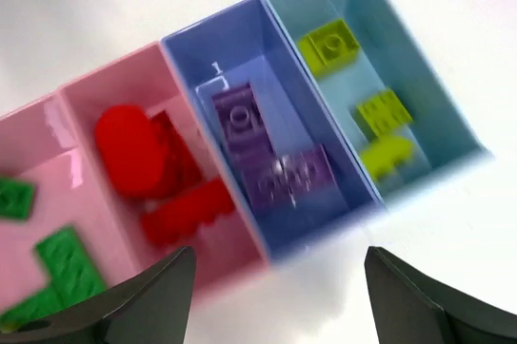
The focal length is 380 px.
To carry something from the lime brick @ <329, 47> over to the purple lego @ <245, 132>, which direction in the camera image does the arm travel, left or right?
=> left
Suppose a haze effect is added that grows stronger toward the bottom of the picture; which of the green brick @ <4, 197> or the purple lego @ <245, 132> looks hazier?
=> the green brick
If I poke the green brick @ <4, 197> on its left side, will it slide toward the centre of the photo?
=> yes
If you convert top-origin pixel y to y-up coordinates using y' = height - y, which has the smaller y', the lime brick @ <329, 47> or the green brick @ <4, 197>?
=> the green brick
Sliding the purple lego @ <245, 132> toward the lime brick @ <329, 47>? Push it right or left, as the camera sees it?
=> right
If the screen darkens row by row starting at the bottom, which of the lime brick @ <329, 47> or the purple lego @ <245, 132> goes dark first?
=> the purple lego
